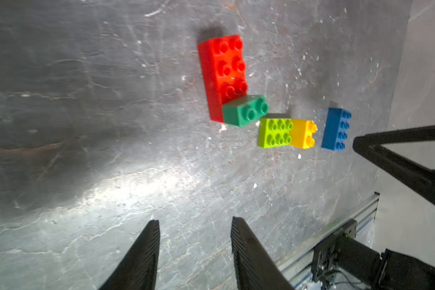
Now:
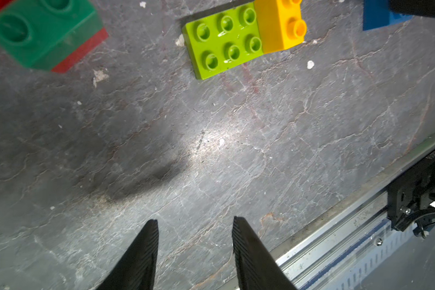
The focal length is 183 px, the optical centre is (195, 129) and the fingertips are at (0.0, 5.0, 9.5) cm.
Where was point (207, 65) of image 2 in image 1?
[270, 142]
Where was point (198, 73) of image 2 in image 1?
[262, 144]
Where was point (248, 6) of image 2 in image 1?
[290, 121]
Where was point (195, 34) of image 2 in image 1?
[269, 126]
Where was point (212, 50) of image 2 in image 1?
[272, 135]
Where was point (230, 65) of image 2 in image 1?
[276, 145]
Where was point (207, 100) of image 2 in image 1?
[257, 158]
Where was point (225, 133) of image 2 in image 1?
[258, 181]
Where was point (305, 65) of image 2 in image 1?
[297, 156]
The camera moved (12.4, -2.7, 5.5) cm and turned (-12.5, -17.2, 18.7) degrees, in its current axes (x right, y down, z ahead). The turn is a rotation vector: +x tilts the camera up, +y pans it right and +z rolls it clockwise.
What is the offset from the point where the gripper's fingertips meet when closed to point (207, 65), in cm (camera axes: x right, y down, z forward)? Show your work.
Match in image 1: (270, 142)
Lens distortion: small
Corrected for the turn = (270, 142) rotated by (12.5, 17.2, -18.7) degrees = (341, 60)
Parallax in x = 341 - 207 = 134 px
Pixels from centre = 341 - 195 = 146 px
Depth = (focal length * move right - pixels from centre * move ahead) / parallax = (183 * 12.4 - 146 * 5.5) / 134 = (2269.2 - 803) / 134 = 1466.2 / 134 = 10.9 cm
Right of the camera: about 0.7 cm
Down from the camera: about -3.6 cm
From the fingertips = (right, down, depth) - fingertips = (0.7, -3.6, 10.9) - (0.0, 5.0, 9.5) = (0.7, -8.6, 1.4) cm
Between the fingers? no
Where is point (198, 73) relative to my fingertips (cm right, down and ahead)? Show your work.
Match in image 1: (262, 144)
Lens distortion: small
Corrected for the turn = (262, 144) rotated by (12.5, 17.2, -18.7) degrees = (330, 66)
Parallax in x = 330 - 198 = 132 px
Pixels from centre = 330 - 195 = 135 px
Depth = (focal length * move right - pixels from centre * move ahead) / parallax = (183 * 12.4 - 135 * 5.5) / 132 = (2269.2 - 742.5) / 132 = 1526.7 / 132 = 11.6 cm
Right of the camera: about 0.2 cm
Down from the camera: about -3.3 cm
From the fingertips = (right, down, depth) - fingertips = (0.2, -3.3, 11.6) - (0.0, 5.0, 9.5) = (0.2, -8.3, 2.1) cm
Between the fingers? no
